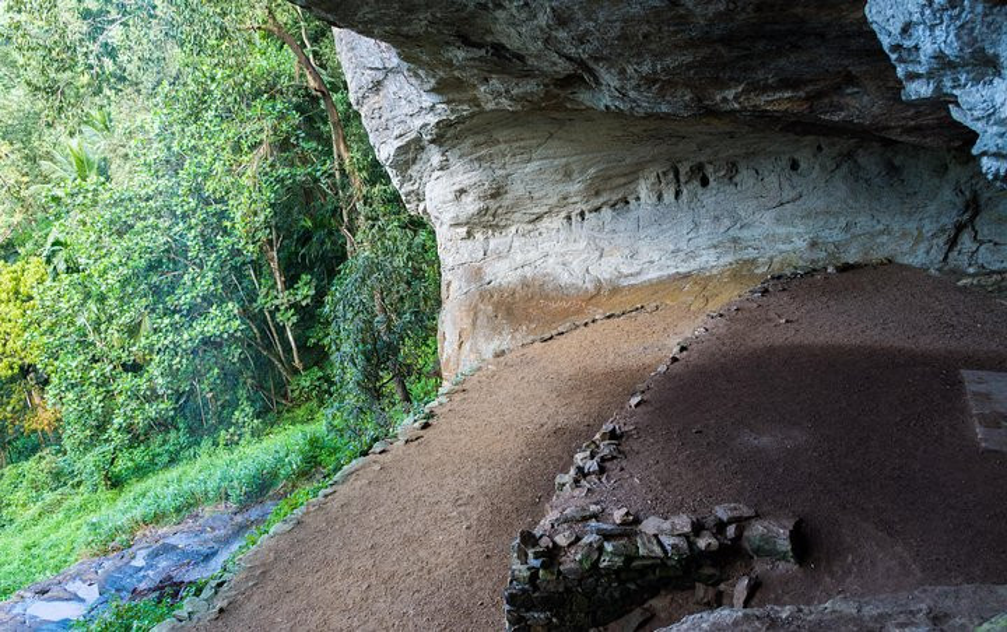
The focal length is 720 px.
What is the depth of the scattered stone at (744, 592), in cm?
323.6
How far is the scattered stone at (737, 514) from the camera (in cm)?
351.0
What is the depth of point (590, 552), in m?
3.496
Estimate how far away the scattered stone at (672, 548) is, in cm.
338.9
